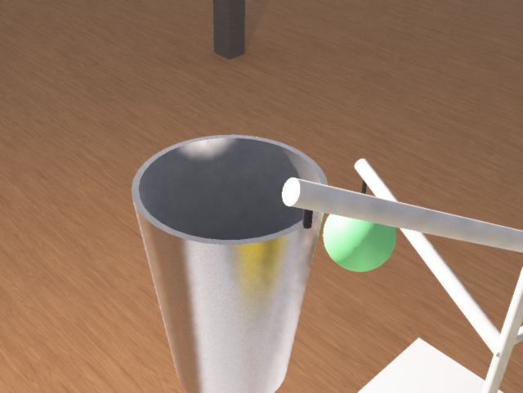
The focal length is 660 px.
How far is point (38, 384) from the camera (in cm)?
164.0
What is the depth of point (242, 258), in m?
0.253
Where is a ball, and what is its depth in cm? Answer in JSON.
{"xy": [358, 242], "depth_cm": 49.1}
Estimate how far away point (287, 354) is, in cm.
31.9
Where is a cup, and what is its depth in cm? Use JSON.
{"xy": [227, 282], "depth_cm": 26.1}
